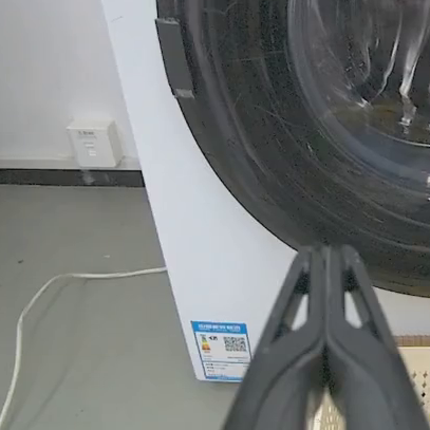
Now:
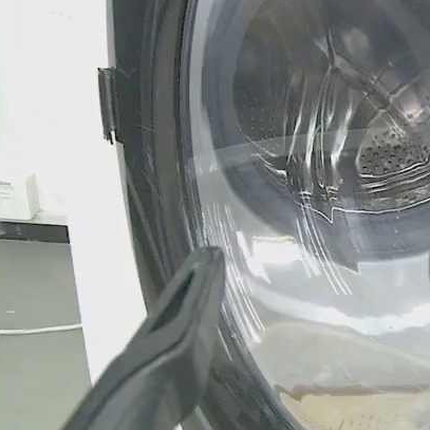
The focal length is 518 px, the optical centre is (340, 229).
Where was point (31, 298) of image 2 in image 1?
[121, 242]
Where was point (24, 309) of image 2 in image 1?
[117, 253]
